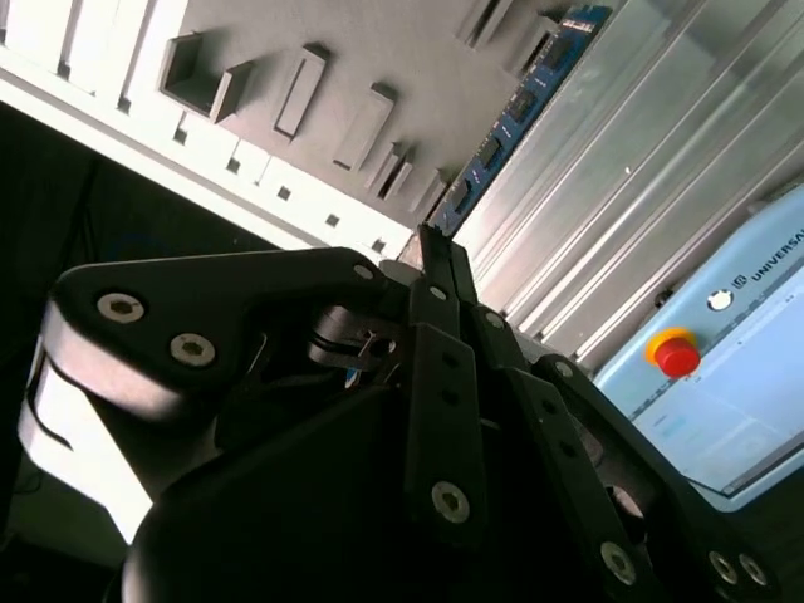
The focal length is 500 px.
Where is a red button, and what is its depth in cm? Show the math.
Position in the image: (676, 354)
Opposite edges: (662, 343), (692, 372)
Span in the image = sqrt((692 - 662)^2 + (372 - 343)^2) = 42 px
Physical span ≈ 3.0 cm
Depth = focal length * physical span / span in the image = 500 * 3.0 / 42 = 35.7 cm
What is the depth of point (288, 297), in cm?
9.7
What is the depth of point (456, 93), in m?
0.317
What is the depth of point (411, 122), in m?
0.327
